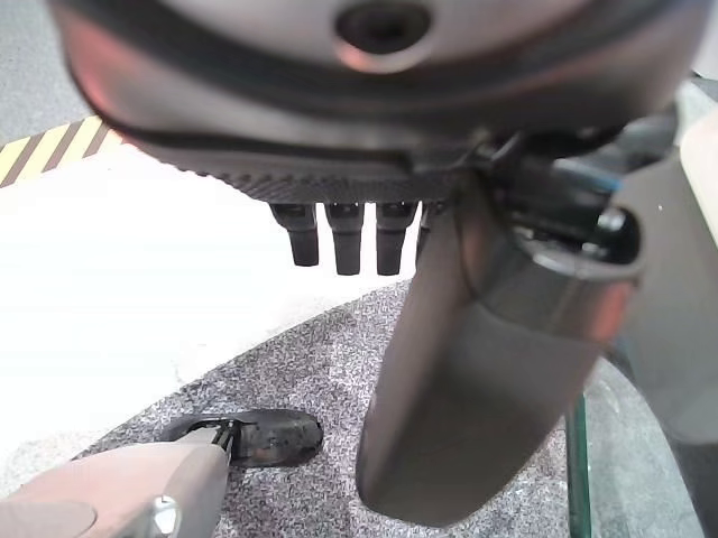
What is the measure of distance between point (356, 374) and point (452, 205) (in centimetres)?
47.8

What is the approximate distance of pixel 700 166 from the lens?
9.50 inches

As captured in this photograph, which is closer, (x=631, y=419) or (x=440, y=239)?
(x=440, y=239)

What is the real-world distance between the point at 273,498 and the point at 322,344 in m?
0.21

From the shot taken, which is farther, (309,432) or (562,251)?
(309,432)

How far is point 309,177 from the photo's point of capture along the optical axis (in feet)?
0.24

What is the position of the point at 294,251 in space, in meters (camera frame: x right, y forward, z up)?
(-0.038, 0.160, 0.015)

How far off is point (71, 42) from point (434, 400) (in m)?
0.09

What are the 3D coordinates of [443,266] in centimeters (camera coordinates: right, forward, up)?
(1.4, 7.1, 0.3)

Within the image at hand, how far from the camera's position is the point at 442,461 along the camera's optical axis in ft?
0.28

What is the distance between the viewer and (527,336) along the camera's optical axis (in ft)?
0.21

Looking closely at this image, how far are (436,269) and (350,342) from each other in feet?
1.56

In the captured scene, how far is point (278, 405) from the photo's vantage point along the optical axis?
48.6cm

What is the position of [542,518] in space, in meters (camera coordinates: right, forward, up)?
(0.240, 0.486, -0.337)

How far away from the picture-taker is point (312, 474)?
46.3cm

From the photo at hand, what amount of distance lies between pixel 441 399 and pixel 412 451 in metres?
0.02

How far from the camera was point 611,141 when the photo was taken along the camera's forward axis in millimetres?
55

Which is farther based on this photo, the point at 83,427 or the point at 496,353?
the point at 83,427

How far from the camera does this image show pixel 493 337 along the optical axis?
0.07 metres

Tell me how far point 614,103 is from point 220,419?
1.637 feet

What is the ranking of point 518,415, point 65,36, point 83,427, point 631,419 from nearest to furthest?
1. point 65,36
2. point 518,415
3. point 83,427
4. point 631,419

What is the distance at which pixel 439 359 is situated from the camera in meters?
0.07

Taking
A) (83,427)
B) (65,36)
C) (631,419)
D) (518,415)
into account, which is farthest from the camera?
(631,419)
